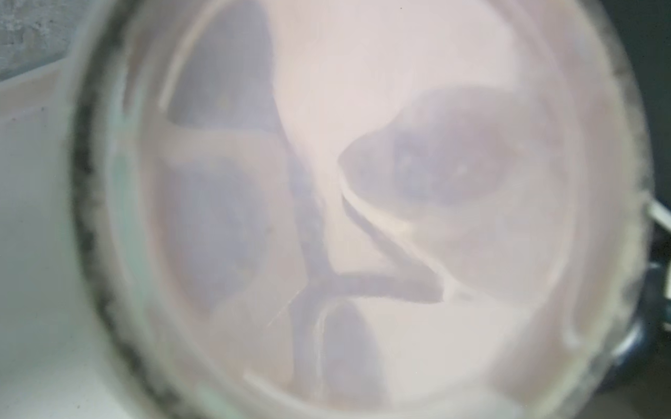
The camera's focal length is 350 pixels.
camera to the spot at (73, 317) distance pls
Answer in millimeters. The camera is 137 millimeters from the spot at (73, 317).
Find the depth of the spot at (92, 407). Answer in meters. Around 0.138 meters.
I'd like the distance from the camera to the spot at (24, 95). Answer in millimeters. Maybe 133 millimeters.
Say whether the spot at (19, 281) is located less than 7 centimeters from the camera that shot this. Nope
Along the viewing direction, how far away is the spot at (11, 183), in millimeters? The camera is 133 millimeters from the spot at (11, 183).
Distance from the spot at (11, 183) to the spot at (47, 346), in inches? 2.5 inches
